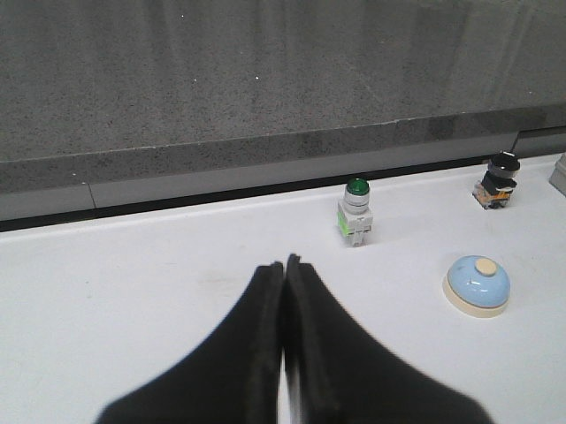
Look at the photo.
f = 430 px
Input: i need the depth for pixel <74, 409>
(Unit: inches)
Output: 13.9 inches
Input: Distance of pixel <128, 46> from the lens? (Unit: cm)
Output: 69.3 centimeters
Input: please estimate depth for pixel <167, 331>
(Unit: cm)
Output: 41.0 centimeters
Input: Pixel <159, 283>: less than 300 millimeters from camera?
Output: no
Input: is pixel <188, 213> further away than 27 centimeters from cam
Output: yes
